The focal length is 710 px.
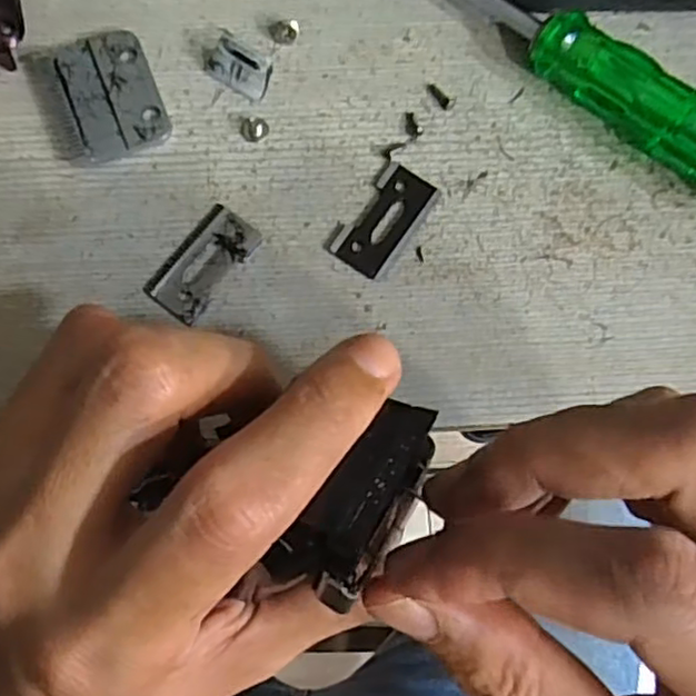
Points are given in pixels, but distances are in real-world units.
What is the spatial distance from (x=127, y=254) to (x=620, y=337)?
16.9 centimetres

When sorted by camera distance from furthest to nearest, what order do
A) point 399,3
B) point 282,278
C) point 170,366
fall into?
1. point 399,3
2. point 282,278
3. point 170,366

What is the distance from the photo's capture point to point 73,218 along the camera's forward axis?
241 millimetres

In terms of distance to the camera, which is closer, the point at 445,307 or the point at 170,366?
the point at 170,366

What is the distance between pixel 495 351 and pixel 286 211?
86 millimetres

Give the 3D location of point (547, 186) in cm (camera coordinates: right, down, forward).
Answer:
(6.9, -5.6, 25.5)

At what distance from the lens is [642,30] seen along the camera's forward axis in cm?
27.1

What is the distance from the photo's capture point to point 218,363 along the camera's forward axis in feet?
0.46

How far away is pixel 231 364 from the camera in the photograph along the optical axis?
0.468 ft

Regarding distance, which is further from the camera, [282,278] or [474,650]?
[282,278]

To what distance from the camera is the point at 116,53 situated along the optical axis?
250 mm

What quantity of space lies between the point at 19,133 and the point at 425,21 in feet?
0.50

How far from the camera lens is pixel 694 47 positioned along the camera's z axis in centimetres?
27.0

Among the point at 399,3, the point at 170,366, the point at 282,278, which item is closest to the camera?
the point at 170,366

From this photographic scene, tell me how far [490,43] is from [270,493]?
0.684 feet

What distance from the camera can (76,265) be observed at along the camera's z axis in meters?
0.24

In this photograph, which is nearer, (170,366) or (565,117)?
(170,366)

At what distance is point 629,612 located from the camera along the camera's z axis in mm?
113

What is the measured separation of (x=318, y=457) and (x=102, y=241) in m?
0.15

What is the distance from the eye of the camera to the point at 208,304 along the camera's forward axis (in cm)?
23.7

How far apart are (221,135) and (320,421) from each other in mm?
155

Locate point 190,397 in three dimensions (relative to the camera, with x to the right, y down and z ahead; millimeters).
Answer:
(-30, 9, 131)

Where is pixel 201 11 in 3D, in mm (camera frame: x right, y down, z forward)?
(-54, -123, 260)
